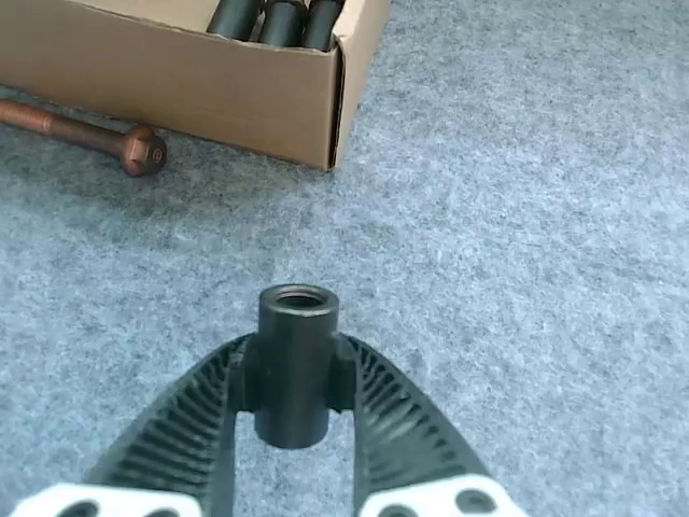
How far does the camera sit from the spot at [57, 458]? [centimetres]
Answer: The camera is 15.2 cm from the spot at [57, 458].
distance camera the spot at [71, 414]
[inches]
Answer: Estimated at 6.2 in.
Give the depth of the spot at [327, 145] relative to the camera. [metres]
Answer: Estimated at 0.190 m.
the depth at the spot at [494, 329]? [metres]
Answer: It's about 0.182 m away.
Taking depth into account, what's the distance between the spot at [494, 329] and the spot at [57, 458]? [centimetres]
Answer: About 15.3 cm.
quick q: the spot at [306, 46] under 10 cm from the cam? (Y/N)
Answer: N
